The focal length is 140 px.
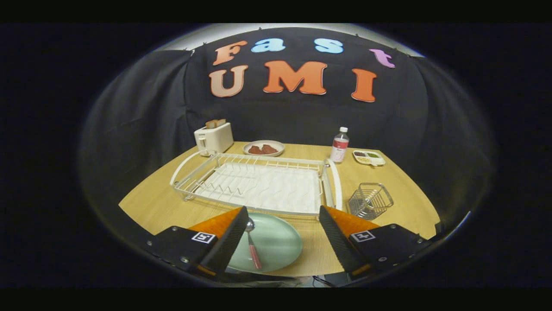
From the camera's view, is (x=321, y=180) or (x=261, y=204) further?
(x=321, y=180)

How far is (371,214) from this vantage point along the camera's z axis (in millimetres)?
262

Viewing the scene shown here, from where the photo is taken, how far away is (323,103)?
2.284 ft

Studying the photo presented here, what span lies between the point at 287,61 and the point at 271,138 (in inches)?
21.36

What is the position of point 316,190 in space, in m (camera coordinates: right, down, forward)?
(0.114, 0.104, 0.415)

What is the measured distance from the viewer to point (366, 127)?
28.15 inches

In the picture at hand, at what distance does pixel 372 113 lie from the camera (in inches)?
25.92

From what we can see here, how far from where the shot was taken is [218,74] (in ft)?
2.169

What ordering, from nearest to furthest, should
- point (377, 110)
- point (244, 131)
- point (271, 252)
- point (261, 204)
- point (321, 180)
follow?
point (271, 252)
point (261, 204)
point (321, 180)
point (377, 110)
point (244, 131)

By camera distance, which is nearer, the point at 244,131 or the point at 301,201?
the point at 301,201

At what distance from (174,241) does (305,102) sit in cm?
81.3

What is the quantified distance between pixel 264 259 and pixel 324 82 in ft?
2.829

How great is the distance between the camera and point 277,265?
0.184 metres

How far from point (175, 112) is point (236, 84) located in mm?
494

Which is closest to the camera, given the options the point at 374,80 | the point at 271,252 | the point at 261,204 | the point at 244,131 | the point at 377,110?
the point at 271,252

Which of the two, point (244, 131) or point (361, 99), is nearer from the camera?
point (361, 99)

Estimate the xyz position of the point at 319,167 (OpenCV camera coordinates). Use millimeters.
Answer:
(155, 27, 523)

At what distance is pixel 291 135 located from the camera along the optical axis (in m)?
0.839

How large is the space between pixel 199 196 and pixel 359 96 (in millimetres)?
901

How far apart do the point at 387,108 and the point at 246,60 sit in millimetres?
900

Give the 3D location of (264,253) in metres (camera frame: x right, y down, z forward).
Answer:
(-0.028, 0.201, 0.214)

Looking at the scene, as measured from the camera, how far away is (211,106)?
80.5 centimetres

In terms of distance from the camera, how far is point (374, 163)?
554mm
